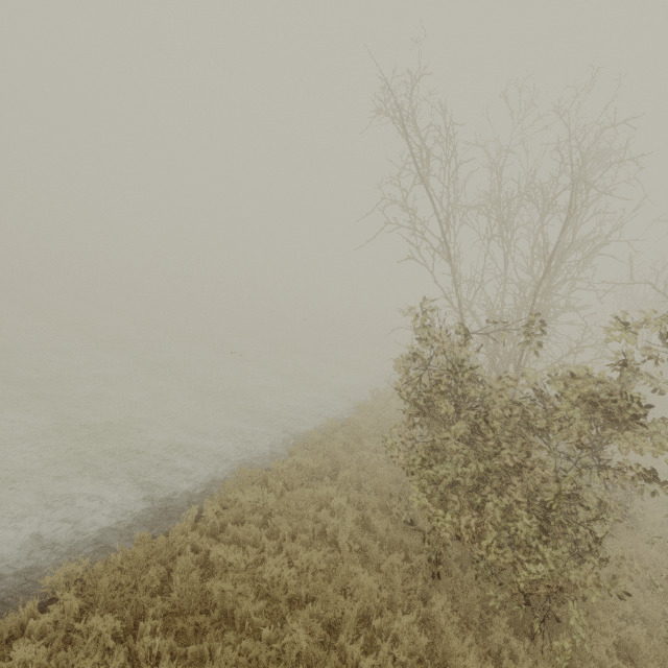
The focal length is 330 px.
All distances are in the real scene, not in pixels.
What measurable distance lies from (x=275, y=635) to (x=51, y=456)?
8.51 meters

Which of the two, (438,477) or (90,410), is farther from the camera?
(90,410)

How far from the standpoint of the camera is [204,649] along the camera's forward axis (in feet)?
16.4

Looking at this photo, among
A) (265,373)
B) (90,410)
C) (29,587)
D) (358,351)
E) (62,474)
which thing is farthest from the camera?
(358,351)

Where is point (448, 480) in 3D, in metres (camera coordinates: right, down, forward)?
(2.11, 2.71, 6.16)

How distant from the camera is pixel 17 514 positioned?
7.29 m

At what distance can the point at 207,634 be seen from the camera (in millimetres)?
5297

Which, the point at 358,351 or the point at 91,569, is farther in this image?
the point at 358,351

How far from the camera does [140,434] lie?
11414 millimetres

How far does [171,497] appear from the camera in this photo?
8.29 metres

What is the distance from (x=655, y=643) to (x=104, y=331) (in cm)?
2841

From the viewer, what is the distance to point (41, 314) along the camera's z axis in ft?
80.6

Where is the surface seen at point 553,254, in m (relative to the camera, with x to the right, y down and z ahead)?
(5.26, -1.91, 8.00)

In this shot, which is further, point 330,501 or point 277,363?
point 277,363

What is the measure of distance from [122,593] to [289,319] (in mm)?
34979

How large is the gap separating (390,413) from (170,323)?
22964 mm

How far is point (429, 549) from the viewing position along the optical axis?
6883 mm

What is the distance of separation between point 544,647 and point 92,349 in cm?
2275

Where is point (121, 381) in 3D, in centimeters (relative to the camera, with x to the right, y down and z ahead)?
(-996, 223, 1566)

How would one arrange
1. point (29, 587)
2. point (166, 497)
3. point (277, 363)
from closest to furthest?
1. point (29, 587)
2. point (166, 497)
3. point (277, 363)

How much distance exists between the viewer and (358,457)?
11.0 metres

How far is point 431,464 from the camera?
618 centimetres

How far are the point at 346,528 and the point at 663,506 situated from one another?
437 inches
